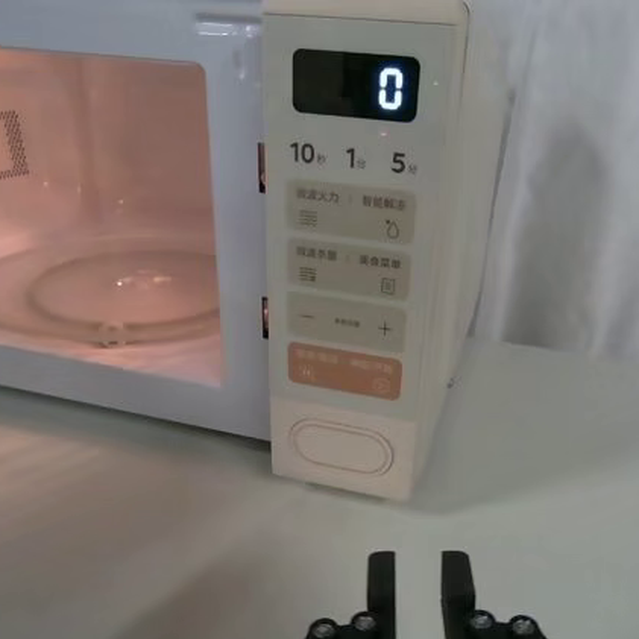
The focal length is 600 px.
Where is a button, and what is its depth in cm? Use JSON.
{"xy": [337, 446], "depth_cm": 32.1}
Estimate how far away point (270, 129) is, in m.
0.254
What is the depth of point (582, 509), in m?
0.356
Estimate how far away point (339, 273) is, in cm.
27.6
